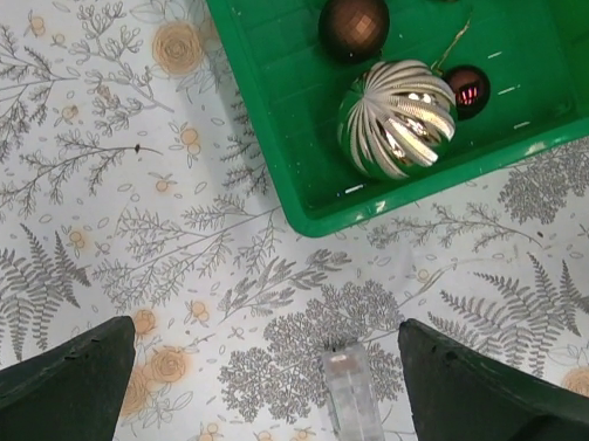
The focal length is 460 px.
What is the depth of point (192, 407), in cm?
36.2
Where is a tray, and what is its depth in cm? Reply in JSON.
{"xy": [557, 48], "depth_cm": 32.8}
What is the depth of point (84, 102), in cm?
34.3
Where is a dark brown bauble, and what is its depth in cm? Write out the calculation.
Location: (355, 19)
Edges: (319, 24), (389, 24)
Size in pixels = 389 − 319 = 70 px
Actual size ≈ 4.7 cm
Distance = focal length × actual size / size in pixels = 460 × 4.7 / 70 = 30.9 cm
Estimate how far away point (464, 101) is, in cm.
30.8
